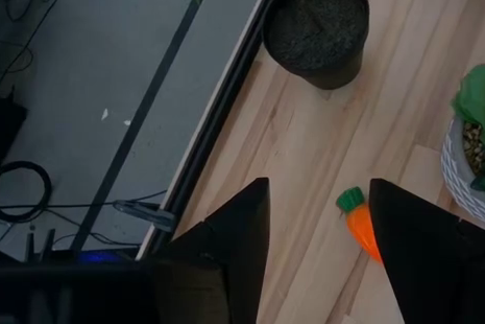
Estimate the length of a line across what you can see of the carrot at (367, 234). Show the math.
Real size ≈ 7.9 cm
Edge pixels: (346, 192), (381, 262)
Apparent size = √((381 - 346)² + (262 - 192)²) = 78 px
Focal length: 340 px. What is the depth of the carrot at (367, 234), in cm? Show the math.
Depth = focal length · real size / apparent size = 340 · 7.9 / 78 = 34.4 cm
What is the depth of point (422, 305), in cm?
7.4
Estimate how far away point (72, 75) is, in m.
1.886
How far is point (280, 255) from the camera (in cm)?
40.3
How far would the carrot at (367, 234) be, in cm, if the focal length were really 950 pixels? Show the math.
Depth = focal length · real size / apparent size = 950 · 7.9 / 78 = 96.2 cm
